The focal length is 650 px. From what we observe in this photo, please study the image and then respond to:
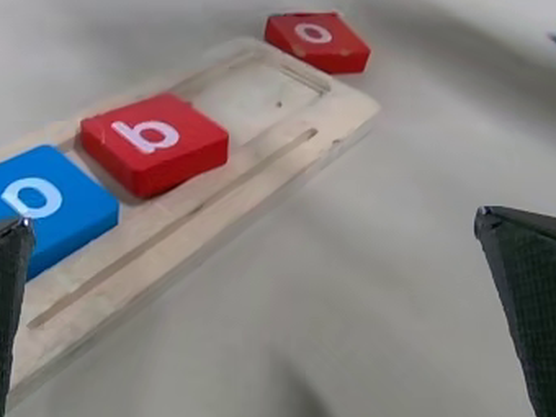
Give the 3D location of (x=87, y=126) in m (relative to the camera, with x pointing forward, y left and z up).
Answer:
(0.183, 0.055, 0.024)

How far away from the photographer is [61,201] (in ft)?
0.512

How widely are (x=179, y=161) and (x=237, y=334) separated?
0.165ft

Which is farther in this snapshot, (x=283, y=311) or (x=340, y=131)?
(x=340, y=131)

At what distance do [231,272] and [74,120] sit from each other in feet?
0.236

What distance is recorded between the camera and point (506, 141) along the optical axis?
9.84 inches

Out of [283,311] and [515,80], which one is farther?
[515,80]

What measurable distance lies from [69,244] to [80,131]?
50mm

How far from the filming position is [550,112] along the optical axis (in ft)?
0.899

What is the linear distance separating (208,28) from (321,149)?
9.5 cm

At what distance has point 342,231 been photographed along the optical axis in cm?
19.5

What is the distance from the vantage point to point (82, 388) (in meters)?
0.136

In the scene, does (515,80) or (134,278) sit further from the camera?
(515,80)

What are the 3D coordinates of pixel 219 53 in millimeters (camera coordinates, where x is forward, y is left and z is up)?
(249, 22, 60)

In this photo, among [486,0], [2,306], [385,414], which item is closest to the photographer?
[2,306]

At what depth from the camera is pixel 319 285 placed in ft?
0.577

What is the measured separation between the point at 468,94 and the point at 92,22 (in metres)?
0.157

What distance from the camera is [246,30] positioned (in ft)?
0.912

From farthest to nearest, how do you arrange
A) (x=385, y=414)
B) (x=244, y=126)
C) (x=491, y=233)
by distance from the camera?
(x=244, y=126) > (x=385, y=414) > (x=491, y=233)

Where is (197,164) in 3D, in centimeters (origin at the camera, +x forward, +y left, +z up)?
(18.2, 2.3, 1.3)

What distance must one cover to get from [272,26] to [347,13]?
2.33 inches

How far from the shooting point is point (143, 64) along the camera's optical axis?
24.2 centimetres

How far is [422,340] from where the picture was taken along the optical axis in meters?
0.167
